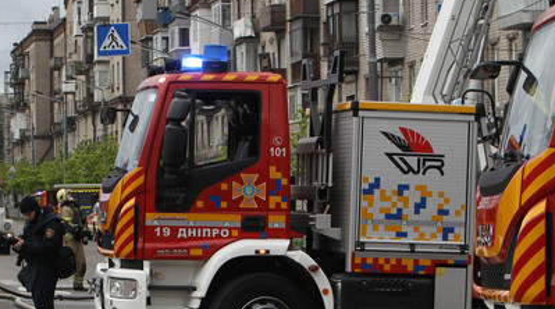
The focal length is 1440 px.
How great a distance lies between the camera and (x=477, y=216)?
8.65m

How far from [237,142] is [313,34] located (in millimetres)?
43650

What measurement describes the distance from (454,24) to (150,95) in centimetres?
415

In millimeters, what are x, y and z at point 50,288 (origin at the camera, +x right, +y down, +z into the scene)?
(-2228, 1320, 14030)

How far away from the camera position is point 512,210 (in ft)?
25.8

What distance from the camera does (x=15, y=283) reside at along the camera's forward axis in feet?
95.2

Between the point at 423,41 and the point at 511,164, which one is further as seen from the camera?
the point at 423,41

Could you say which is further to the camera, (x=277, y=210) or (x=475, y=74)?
(x=277, y=210)

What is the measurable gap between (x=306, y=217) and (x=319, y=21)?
4343cm

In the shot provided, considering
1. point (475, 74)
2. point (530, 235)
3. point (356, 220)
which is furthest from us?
point (356, 220)

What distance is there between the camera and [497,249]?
805 centimetres

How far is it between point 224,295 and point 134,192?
1.27 metres

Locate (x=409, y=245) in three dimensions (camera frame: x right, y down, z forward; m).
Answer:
(1.16, 0.80, 12.75)

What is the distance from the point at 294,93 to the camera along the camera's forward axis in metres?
56.4

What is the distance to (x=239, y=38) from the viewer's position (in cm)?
6522

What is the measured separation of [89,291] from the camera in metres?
25.5

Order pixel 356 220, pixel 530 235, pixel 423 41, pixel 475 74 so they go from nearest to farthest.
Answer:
pixel 530 235
pixel 475 74
pixel 356 220
pixel 423 41

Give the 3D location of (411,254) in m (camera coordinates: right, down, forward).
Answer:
(1.18, 0.88, 12.76)

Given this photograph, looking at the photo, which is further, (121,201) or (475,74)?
(121,201)

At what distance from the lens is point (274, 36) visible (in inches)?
2463

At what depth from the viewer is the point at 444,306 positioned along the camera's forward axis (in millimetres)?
12822

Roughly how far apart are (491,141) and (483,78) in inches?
154

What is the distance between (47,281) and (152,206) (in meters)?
1.72
